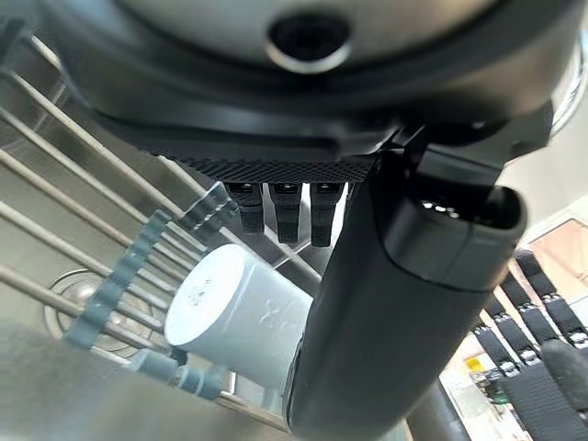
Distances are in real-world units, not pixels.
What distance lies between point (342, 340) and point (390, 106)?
2.15 inches

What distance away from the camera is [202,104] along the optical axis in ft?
0.151

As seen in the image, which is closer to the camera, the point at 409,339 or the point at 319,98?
the point at 319,98

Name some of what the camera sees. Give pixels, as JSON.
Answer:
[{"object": "white cup", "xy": [241, 318]}]

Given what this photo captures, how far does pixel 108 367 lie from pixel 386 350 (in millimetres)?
73

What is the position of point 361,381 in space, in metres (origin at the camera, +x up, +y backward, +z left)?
(-0.041, -0.077, -0.015)

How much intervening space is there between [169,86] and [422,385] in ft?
0.292

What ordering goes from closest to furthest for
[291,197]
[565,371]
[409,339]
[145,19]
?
[145,19], [409,339], [291,197], [565,371]

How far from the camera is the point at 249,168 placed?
0.261ft

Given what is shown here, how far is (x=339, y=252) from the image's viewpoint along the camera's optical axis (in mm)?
71

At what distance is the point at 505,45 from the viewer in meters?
0.040

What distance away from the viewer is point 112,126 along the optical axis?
52 millimetres

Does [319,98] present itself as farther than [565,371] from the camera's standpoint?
No

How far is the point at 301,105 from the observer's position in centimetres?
4.5

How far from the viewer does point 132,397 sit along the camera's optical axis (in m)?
0.074

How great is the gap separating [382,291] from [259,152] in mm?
39

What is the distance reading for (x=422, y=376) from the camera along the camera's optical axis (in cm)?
7.3

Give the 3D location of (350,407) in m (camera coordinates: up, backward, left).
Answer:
(-0.053, -0.084, -0.013)
